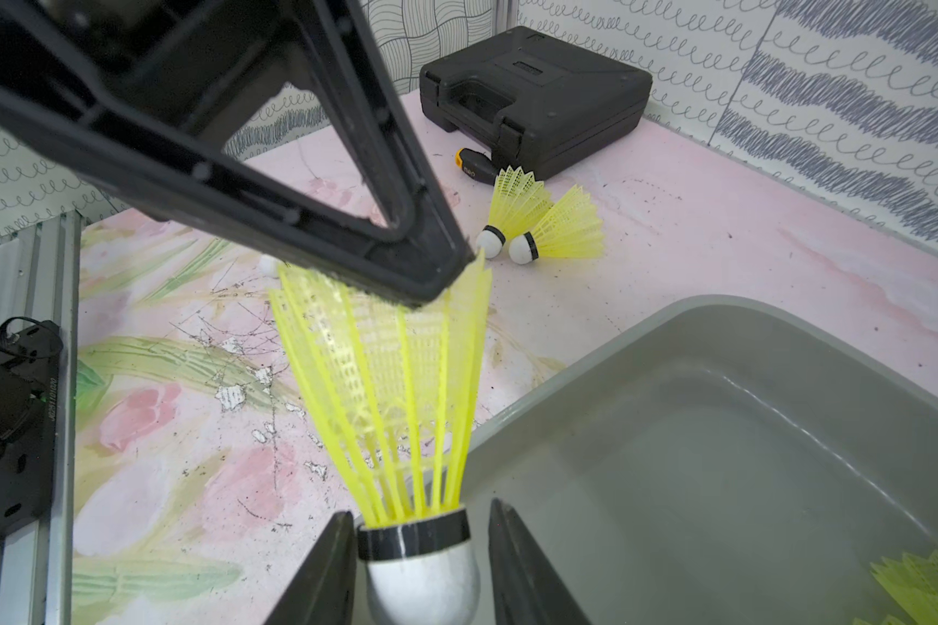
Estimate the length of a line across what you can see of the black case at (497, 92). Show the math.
Physical size ~ 26.3 cm
Opposite edges: (424, 66), (620, 136)
Size in pixels = sqrt((620 - 424)**2 + (136 - 66)**2) = 208 px
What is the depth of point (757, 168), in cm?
42.9
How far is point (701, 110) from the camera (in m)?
0.452
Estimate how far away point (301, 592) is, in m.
0.067
